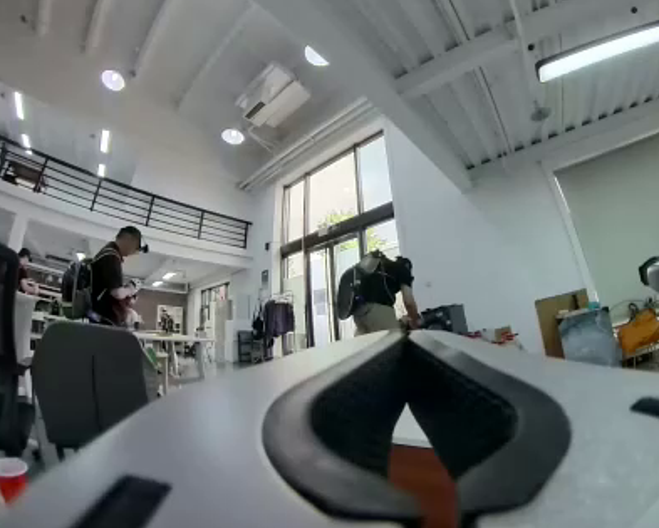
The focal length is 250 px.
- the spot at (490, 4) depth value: 0.92 m
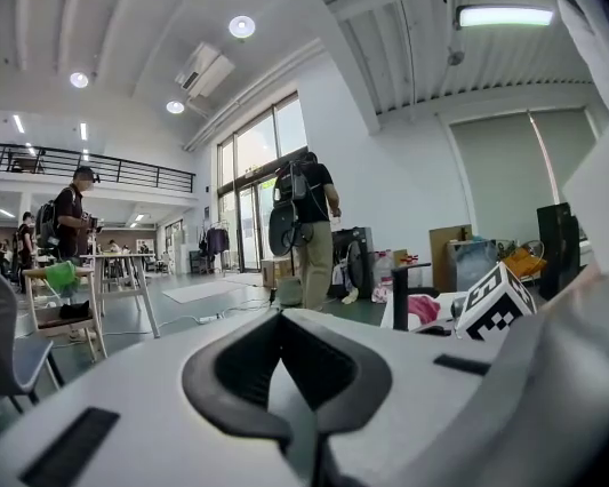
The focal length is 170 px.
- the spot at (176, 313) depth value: 1.73 m
